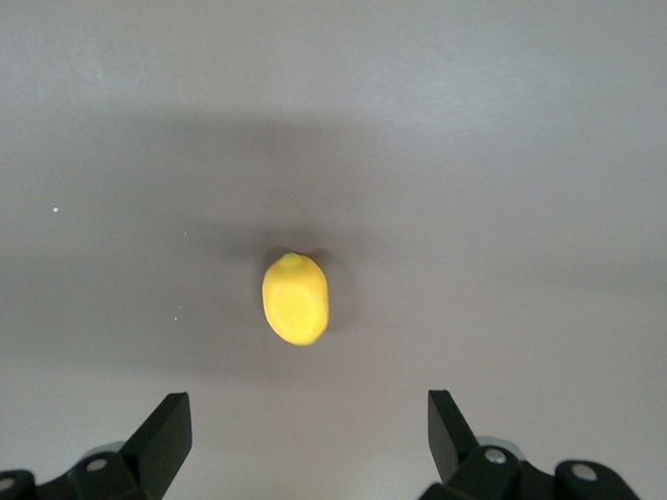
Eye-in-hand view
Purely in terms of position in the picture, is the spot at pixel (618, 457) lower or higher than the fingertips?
Lower.
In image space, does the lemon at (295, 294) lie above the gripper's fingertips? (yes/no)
Yes.
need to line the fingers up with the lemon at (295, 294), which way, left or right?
left
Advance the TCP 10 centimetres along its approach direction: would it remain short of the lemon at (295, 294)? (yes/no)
Yes.
